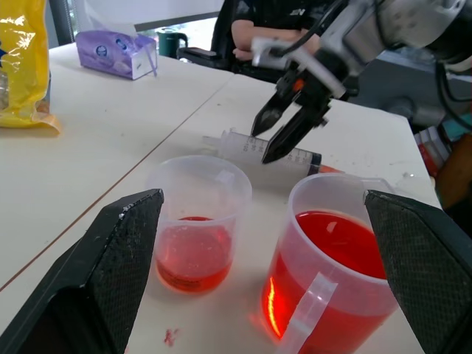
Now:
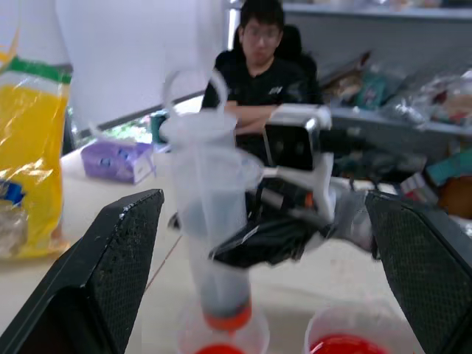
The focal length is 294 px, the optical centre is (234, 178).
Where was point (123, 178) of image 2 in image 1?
[120, 71]
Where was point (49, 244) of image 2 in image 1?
[34, 115]
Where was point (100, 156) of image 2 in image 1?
[96, 44]
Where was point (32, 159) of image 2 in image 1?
[11, 15]
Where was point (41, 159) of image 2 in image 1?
[22, 18]
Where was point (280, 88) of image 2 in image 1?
[303, 10]
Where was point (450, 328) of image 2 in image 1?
on the gripper
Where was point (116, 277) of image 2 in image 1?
on the gripper
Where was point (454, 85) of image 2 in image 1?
out of view
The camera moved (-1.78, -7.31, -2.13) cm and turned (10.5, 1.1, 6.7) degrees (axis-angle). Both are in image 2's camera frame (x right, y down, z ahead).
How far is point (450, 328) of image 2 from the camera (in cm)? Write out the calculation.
Same point in image 1: it moves with the camera, so can't triangulate
Depth ~ 6.2 cm
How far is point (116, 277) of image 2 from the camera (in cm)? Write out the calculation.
Same point in image 1: it moves with the camera, so can't triangulate
Depth ~ 6.7 cm
